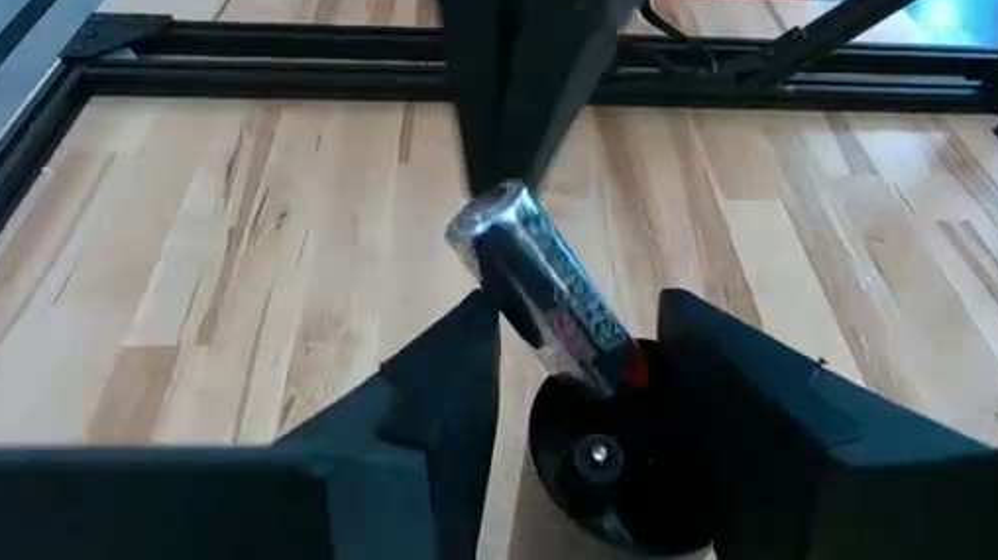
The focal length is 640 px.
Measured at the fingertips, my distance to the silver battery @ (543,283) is 2.1 centimeters.
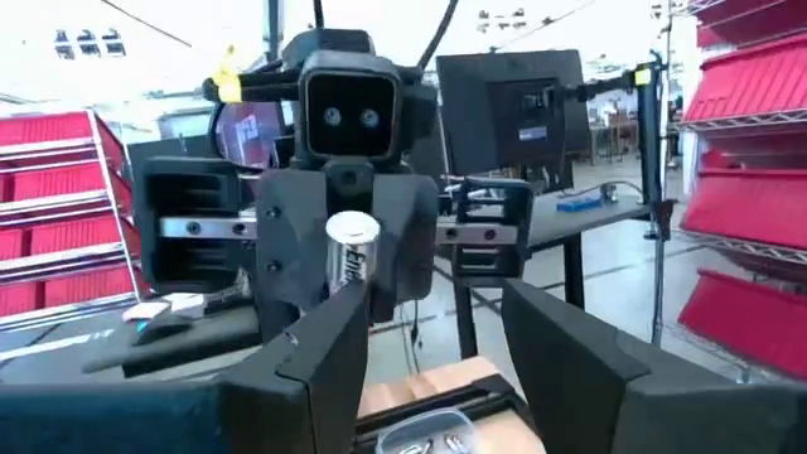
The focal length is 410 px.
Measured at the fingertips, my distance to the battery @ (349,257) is 3.3 centimeters.
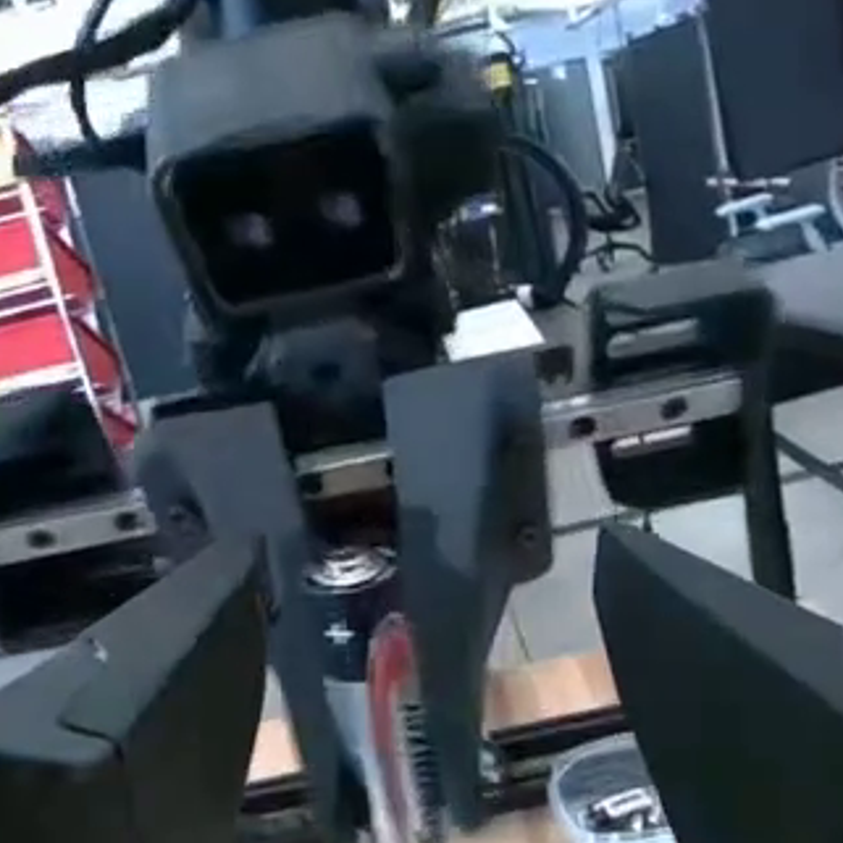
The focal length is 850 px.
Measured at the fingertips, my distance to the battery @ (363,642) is 6.2 centimeters.
